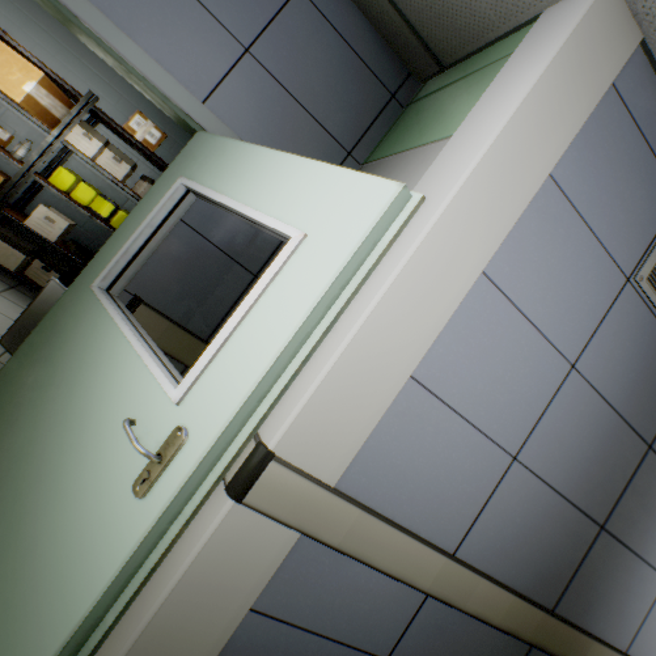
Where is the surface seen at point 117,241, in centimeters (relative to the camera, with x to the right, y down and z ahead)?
(-104, -43, 205)

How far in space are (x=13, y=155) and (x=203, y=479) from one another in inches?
199

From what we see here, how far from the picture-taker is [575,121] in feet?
5.14

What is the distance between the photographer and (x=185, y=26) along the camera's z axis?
2.10 m

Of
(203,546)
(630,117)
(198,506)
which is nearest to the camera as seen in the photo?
(198,506)

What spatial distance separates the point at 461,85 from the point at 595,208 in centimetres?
93

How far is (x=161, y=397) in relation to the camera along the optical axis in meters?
1.38

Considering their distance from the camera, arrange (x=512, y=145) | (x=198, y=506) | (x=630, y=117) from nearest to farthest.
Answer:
(x=198, y=506) → (x=512, y=145) → (x=630, y=117)

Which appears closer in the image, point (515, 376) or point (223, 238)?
point (515, 376)

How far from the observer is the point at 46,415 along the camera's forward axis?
1.68 m

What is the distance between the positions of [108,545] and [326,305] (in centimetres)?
91

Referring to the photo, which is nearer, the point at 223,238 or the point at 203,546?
the point at 203,546

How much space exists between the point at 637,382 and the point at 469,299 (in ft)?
3.83

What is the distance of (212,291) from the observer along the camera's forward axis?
246 centimetres

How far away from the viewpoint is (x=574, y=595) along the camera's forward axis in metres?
2.24

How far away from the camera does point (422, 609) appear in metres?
1.84

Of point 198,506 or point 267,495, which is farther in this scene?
point 267,495

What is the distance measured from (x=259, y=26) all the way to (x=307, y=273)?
181 cm

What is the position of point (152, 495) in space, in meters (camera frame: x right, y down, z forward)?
(-0.49, 0.46, 1.22)

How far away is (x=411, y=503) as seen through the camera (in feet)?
5.58

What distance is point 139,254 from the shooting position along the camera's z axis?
1983 millimetres

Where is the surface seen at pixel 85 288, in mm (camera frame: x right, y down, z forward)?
(-1156, -195, 1997)

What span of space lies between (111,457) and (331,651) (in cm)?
113
